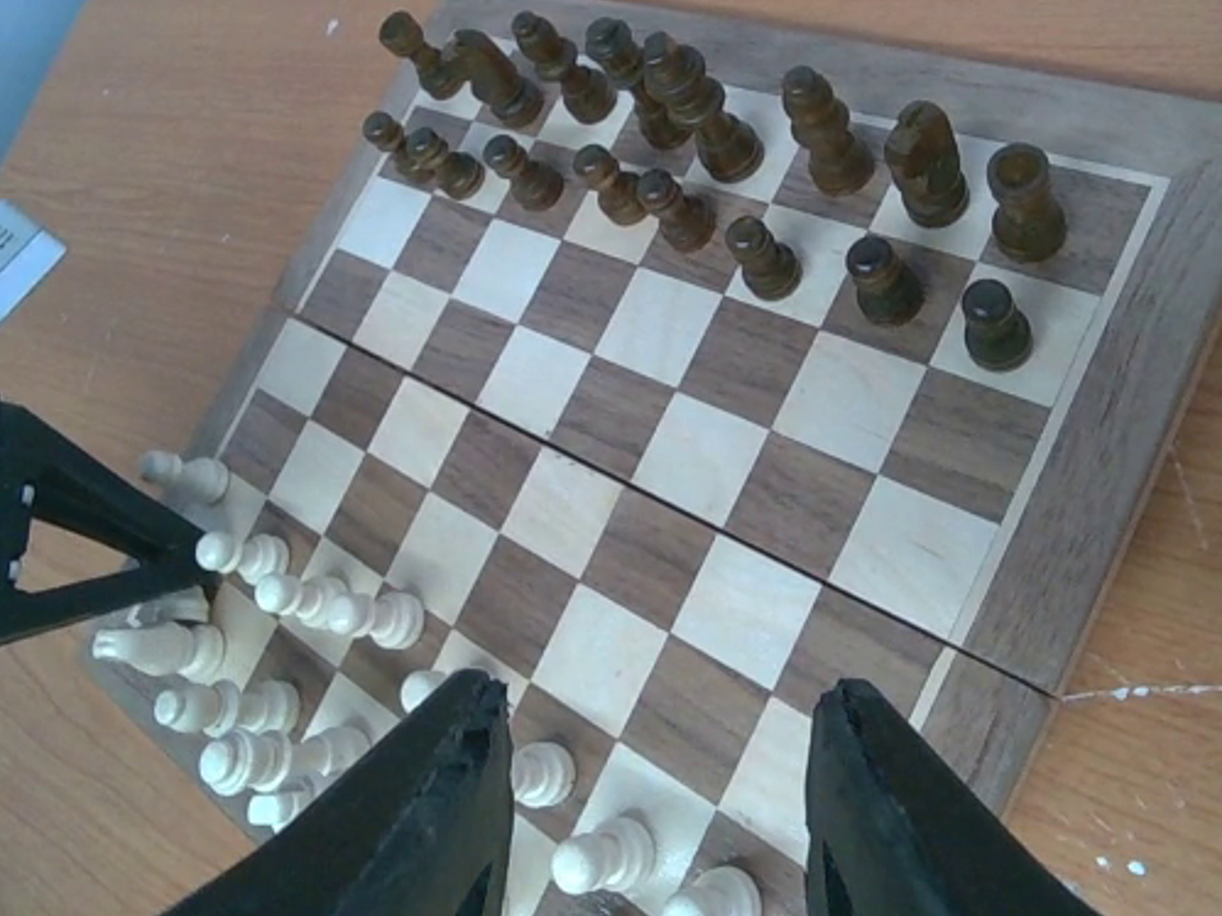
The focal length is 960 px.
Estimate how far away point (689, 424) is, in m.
0.259
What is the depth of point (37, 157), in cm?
51.3
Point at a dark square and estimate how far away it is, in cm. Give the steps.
Location: (968, 437)
Edge pixels: (906, 417), (1023, 466)
Apparent size = sqrt((1023 - 906)^2 + (466 - 417)^2) = 127 px
Real size: about 2.9 cm
Depth = focal length * real size / apparent size = 960 * 2.9 / 127 = 21.9 cm
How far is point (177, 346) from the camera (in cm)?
40.7
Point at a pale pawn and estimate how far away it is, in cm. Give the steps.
Location: (611, 858)
Edge pixels: (590, 834), (618, 889)
Apparent size = sqrt((618 - 590)^2 + (889 - 834)^2) = 62 px
Real size: about 1.4 cm
Depth = focal length * real size / apparent size = 960 * 1.4 / 62 = 21.7 cm
